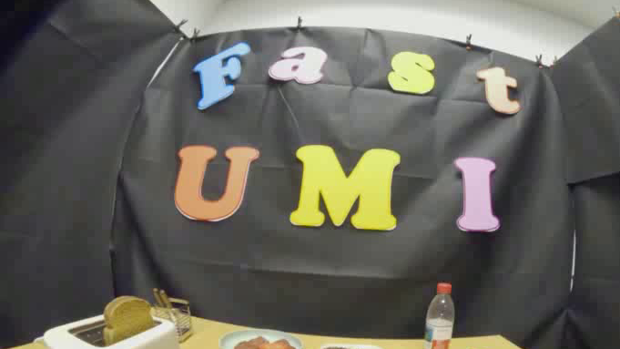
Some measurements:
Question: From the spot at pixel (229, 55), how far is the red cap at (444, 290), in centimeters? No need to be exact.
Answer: 133 centimeters.

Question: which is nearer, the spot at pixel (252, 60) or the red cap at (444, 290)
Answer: The red cap at (444, 290).

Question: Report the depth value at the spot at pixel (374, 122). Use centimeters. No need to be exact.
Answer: 104 centimeters.

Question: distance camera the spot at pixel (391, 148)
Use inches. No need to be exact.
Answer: 40 inches.

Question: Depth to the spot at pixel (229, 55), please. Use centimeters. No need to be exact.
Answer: 121 centimeters.

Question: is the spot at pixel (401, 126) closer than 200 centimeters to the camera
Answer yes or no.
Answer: Yes.

